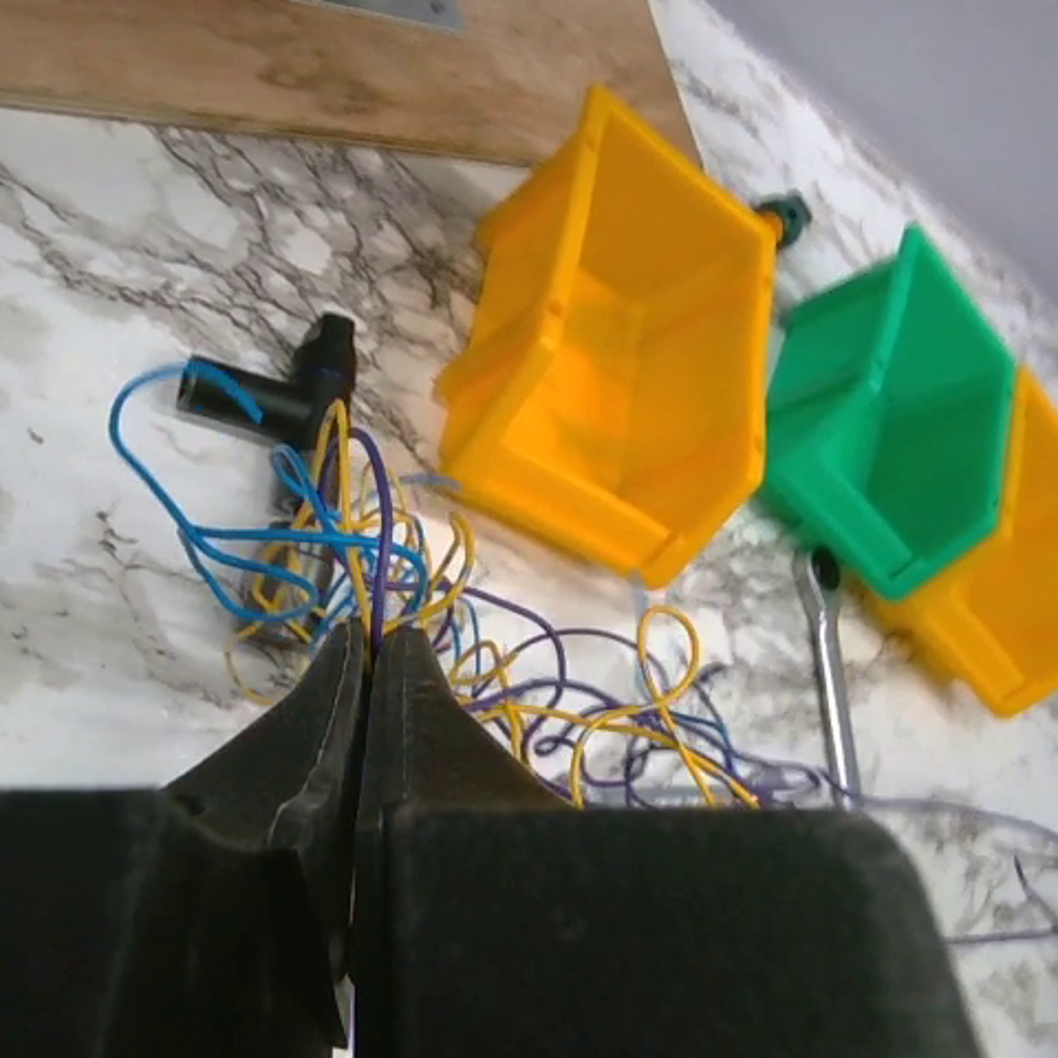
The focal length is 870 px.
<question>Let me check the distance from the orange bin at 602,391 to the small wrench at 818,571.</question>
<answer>7.0 inches</answer>
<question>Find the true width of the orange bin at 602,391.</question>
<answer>5.3 inches</answer>
